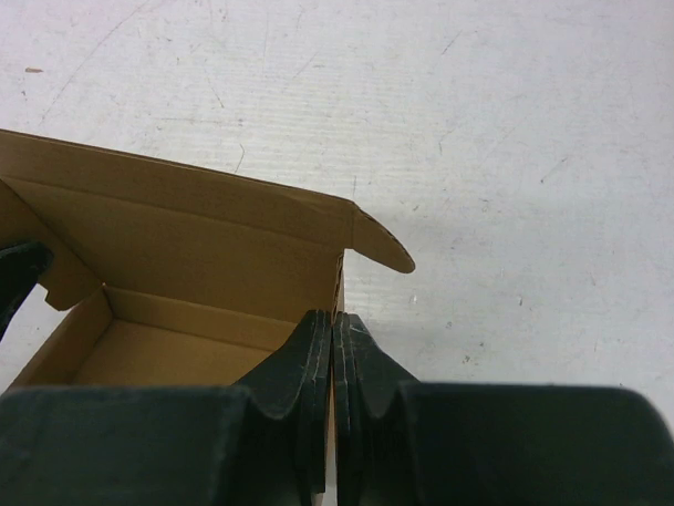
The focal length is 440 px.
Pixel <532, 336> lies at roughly 21.3 cm from the camera.
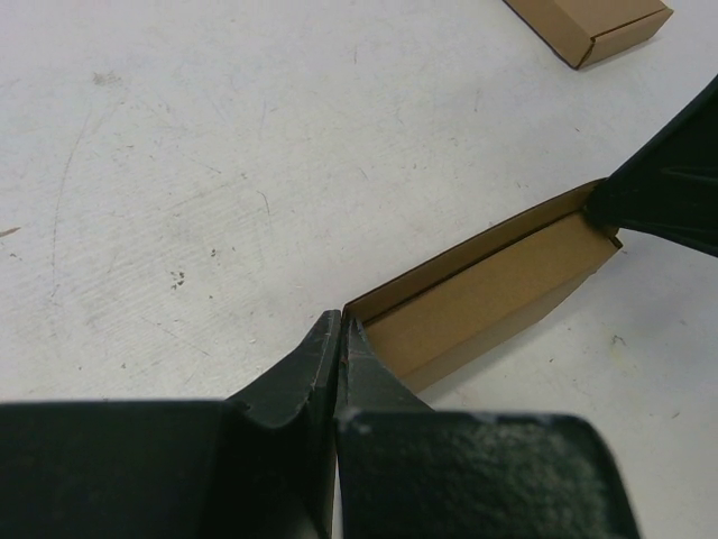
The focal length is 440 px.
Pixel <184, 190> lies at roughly 28.5 cm from the camera.
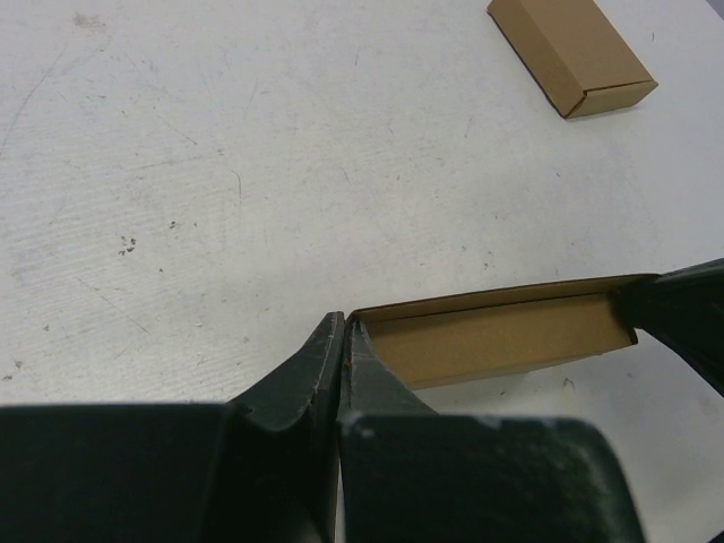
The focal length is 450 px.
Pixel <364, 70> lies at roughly 33.2 cm from the camera.
